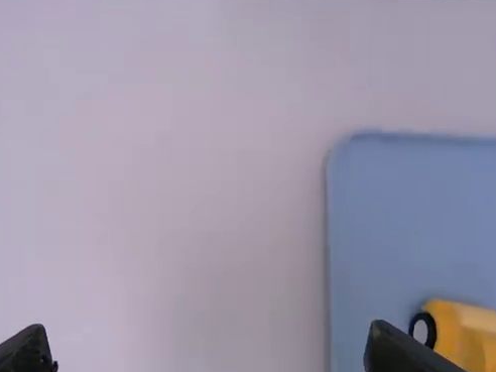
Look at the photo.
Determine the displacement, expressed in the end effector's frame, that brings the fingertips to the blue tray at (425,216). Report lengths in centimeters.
right: 17.1 centimeters, then down: 7.3 centimeters, then forward: 20.3 centimeters
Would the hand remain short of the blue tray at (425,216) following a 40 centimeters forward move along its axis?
no
